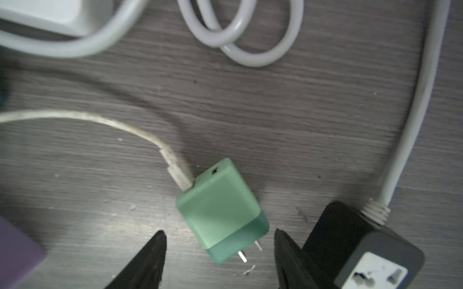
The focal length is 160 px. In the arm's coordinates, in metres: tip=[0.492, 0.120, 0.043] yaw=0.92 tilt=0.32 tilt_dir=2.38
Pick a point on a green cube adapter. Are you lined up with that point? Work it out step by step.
Green cube adapter: pixel (219, 208)
Where the gripper would land: (224, 238)
Offset right in the picture ~ -0.003 m
Offset up in the picture ~ 0.018 m
Picture right, in the arm's axes = (cos(yaw), sin(yaw)) = (cos(0.92), sin(0.92)) = (0.606, 0.796)
Picture up, in the arm's axes = (-sin(yaw), cos(yaw)) = (-0.796, 0.606)
Move = offset right * picture right + offset up * picture up = -0.003 * (0.606, 0.796) + 0.018 * (-0.796, 0.606) = (-0.016, 0.009) m
New position = tip + move = (0.492, 0.120) + (-0.016, 0.009) = (0.476, 0.129) m
Distance to move = sqrt((-0.016)**2 + 0.009**2) = 0.018 m
Lined up (within 0.02 m)? 0.018 < 0.02, so yes
